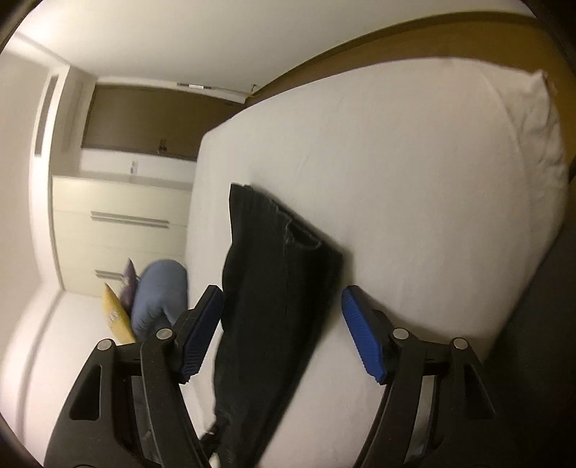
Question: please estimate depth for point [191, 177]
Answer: 282.8 centimetres

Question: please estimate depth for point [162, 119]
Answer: 241.2 centimetres

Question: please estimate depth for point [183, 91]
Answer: 242.1 centimetres

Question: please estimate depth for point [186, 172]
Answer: 278.1 centimetres

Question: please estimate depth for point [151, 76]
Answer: 202.2 centimetres

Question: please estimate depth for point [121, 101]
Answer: 200.9 centimetres

